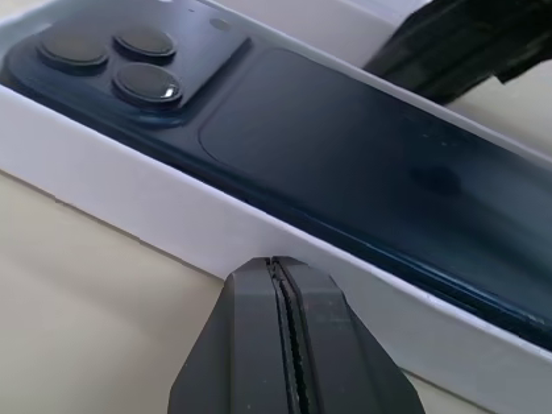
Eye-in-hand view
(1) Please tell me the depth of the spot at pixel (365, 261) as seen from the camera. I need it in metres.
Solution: 0.101
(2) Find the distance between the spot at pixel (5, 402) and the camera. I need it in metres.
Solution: 0.077
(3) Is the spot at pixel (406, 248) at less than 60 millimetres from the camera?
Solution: No
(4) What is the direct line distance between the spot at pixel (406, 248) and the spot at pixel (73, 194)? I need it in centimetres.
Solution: 6.8
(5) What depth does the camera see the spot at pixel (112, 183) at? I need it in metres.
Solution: 0.100
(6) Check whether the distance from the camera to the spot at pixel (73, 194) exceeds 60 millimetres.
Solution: Yes
